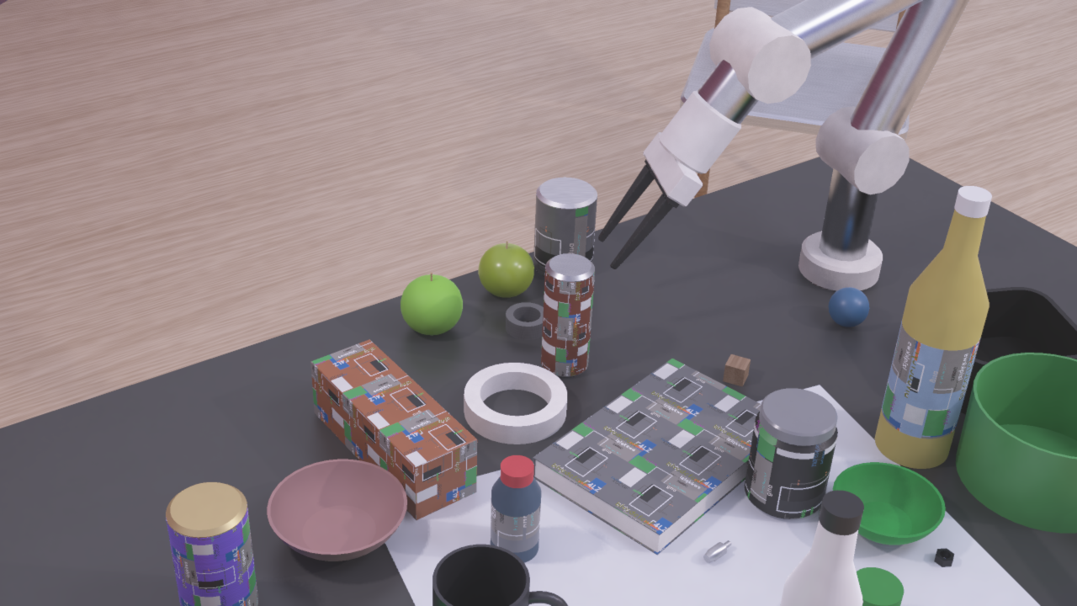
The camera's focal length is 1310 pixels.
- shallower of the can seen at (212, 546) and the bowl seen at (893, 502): can
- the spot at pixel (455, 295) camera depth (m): 1.49
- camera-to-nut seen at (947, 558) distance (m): 1.23
